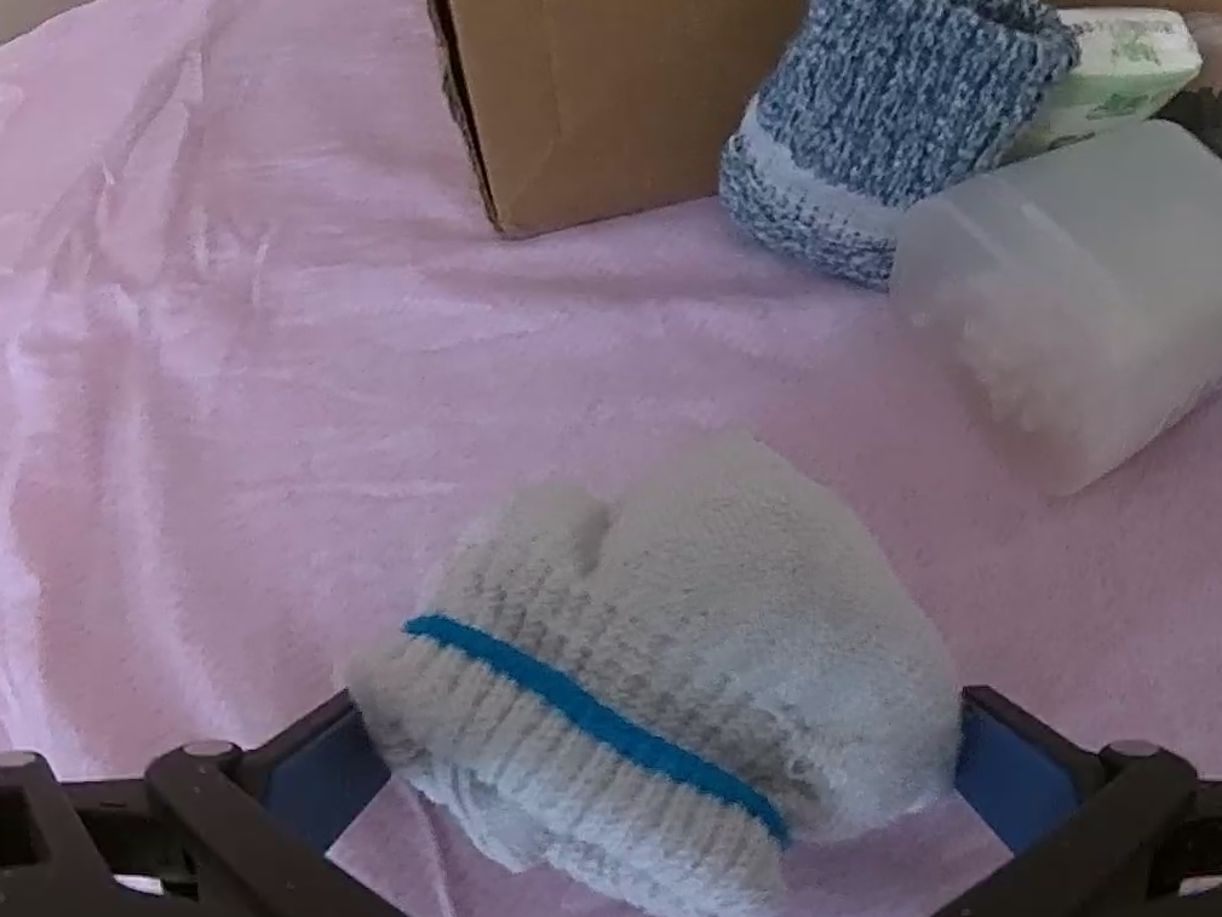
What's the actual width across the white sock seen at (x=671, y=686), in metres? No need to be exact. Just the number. 0.07
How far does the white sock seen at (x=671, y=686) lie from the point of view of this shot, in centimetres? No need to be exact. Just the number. 12
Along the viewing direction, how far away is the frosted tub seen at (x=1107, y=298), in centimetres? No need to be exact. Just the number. 15
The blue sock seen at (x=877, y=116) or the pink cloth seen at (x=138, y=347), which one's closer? blue sock
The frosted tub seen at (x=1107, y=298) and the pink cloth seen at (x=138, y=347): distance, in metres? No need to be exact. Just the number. 0.23
